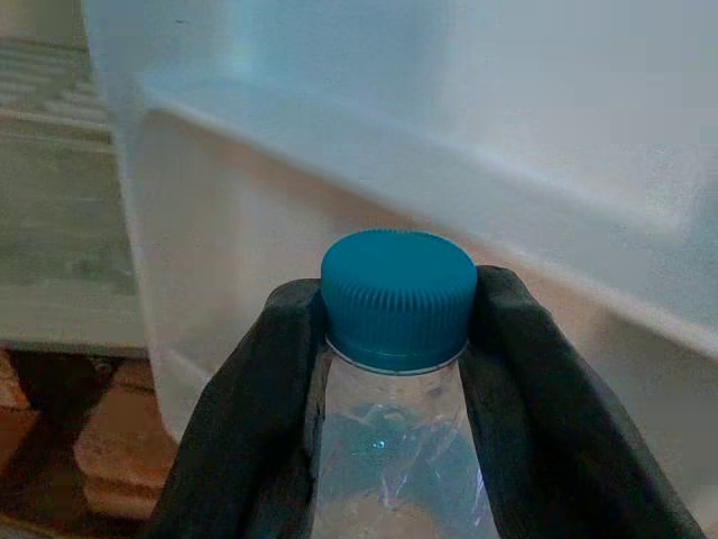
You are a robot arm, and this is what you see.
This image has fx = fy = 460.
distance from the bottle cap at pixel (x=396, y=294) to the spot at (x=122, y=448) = 593 mm.
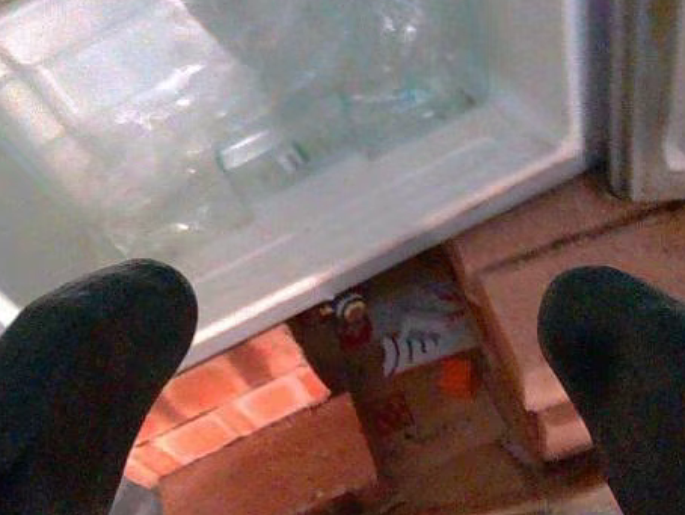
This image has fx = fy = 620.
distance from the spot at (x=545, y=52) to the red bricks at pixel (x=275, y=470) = 440 mm.
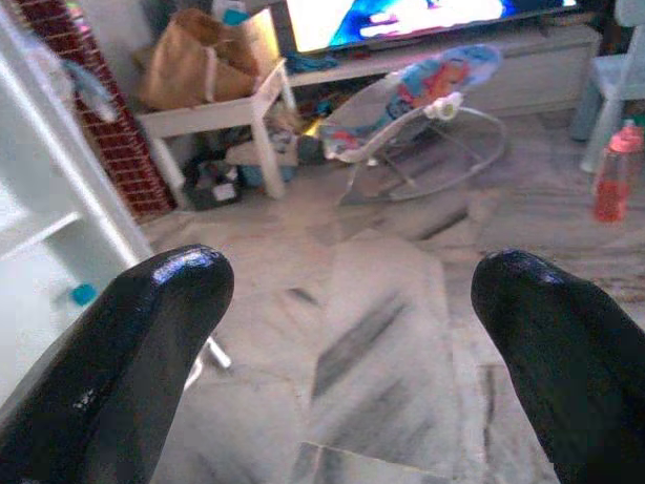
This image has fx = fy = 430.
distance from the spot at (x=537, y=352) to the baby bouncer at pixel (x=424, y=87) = 1726 mm.
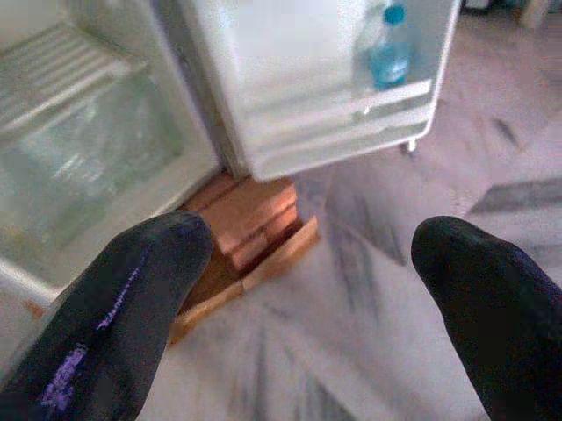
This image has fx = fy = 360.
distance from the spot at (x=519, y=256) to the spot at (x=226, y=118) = 590 mm.
